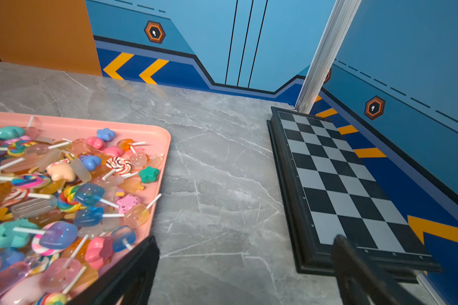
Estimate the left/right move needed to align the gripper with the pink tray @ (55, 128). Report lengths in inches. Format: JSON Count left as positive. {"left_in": 11.5}
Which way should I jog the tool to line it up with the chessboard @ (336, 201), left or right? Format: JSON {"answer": "right"}
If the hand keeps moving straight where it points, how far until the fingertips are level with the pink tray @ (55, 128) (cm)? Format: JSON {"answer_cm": 18.6}
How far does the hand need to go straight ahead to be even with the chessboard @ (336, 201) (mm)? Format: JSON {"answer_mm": 118}
